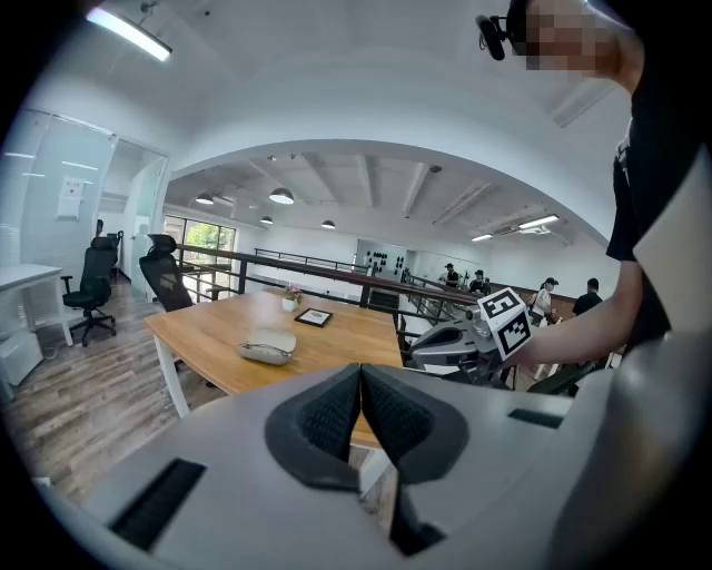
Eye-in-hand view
Question: I want to know how far the case @ (x=267, y=347) is from the spot at pixel (x=340, y=320).
Answer: ~0.49 m

Question: Need depth of the spot at pixel (x=340, y=320) from the camera.
Answer: ~0.93 m

Question: Camera-to-case @ (x=267, y=347) range?
Answer: ~0.47 m

Question: Please report the distance between the lens and the spot at pixel (x=378, y=174).
Answer: ~4.14 m

